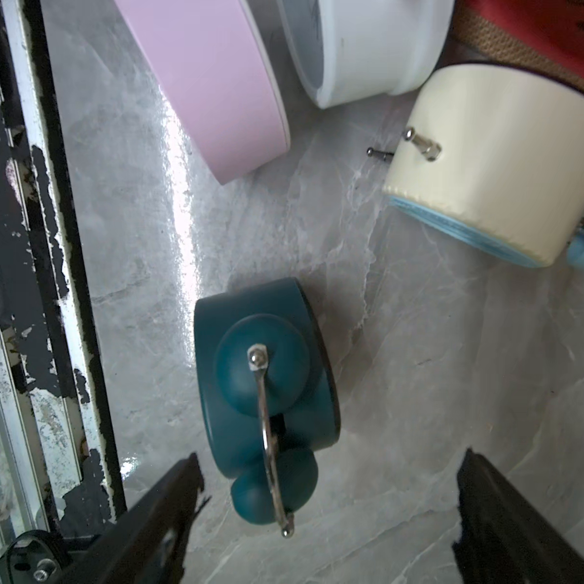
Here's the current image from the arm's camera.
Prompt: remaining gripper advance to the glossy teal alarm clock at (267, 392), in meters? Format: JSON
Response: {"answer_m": 0.027}

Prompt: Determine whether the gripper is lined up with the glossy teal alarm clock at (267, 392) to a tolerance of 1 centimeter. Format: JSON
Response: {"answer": false}

